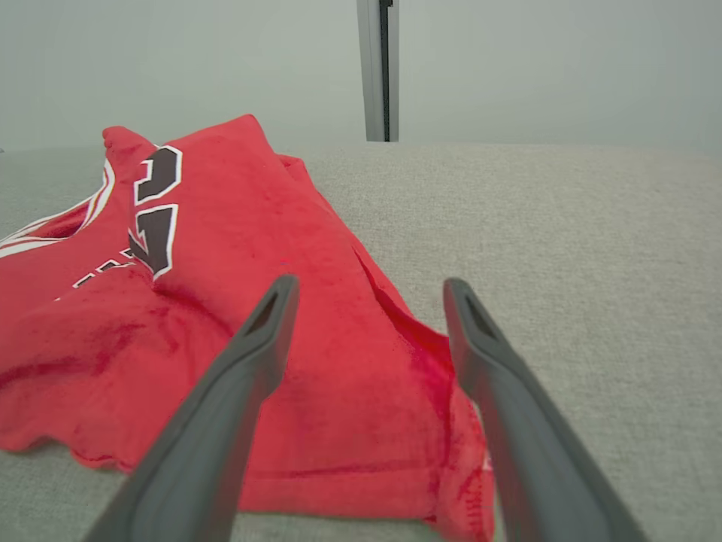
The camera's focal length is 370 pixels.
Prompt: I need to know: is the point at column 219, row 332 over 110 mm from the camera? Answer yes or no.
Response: yes

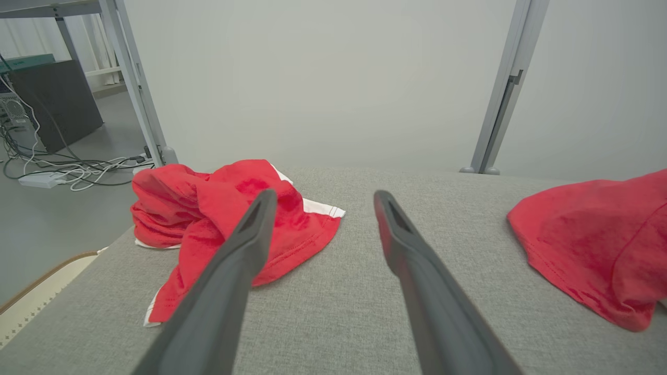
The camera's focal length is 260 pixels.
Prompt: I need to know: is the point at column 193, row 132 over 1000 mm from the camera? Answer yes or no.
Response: no

